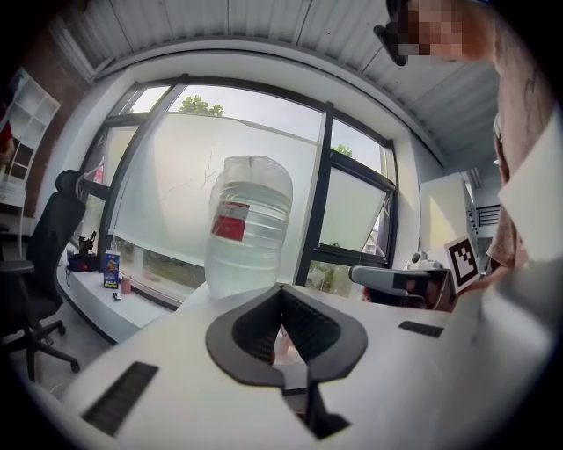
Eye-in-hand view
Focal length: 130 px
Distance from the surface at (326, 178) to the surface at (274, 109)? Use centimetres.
86.4
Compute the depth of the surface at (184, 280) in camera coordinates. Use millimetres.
831
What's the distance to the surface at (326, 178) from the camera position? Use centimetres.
97.0
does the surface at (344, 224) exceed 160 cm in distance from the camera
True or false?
false
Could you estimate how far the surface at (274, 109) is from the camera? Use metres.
1.048
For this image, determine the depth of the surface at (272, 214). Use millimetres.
370
